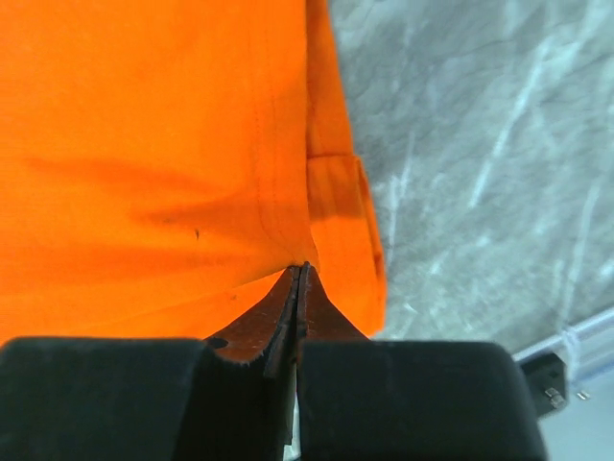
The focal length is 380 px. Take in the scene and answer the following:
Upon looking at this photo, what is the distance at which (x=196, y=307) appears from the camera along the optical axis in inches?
7.26

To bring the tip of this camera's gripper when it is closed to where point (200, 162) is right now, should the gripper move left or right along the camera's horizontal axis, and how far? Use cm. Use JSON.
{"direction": "left", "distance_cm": 4.2}

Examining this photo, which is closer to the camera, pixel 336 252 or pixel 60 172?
pixel 60 172

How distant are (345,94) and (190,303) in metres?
0.120

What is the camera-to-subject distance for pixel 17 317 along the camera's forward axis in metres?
0.166

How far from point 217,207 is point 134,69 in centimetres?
6.2

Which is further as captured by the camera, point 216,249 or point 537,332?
point 537,332

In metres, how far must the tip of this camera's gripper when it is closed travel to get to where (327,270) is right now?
0.038

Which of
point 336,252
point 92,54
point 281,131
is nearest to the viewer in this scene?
point 92,54

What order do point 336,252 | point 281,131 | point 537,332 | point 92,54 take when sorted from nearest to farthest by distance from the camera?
1. point 92,54
2. point 281,131
3. point 336,252
4. point 537,332

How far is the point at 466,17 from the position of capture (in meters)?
0.153

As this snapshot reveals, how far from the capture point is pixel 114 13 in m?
0.125

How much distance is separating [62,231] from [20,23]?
77mm

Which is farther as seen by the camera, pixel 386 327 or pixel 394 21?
pixel 386 327

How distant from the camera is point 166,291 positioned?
6.97 inches

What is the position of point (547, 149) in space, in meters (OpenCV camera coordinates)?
(0.120, -0.041, 0.193)

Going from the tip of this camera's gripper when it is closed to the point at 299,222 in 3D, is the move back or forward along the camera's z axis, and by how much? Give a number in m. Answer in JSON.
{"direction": "forward", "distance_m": 0.026}

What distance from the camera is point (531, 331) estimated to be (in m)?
0.265

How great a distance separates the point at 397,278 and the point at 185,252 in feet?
0.378

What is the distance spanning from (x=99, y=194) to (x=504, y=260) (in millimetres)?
217

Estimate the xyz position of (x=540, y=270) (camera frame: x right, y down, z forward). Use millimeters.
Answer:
(143, 26, 237)

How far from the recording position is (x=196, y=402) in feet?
0.112

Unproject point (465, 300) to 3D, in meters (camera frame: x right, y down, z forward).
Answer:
(0.095, 0.045, 0.235)

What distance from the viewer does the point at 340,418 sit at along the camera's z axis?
3.0 centimetres

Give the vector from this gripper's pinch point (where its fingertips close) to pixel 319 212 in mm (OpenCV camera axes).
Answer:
(8, -26, 28)

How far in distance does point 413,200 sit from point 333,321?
0.381 feet

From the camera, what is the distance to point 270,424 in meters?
0.065
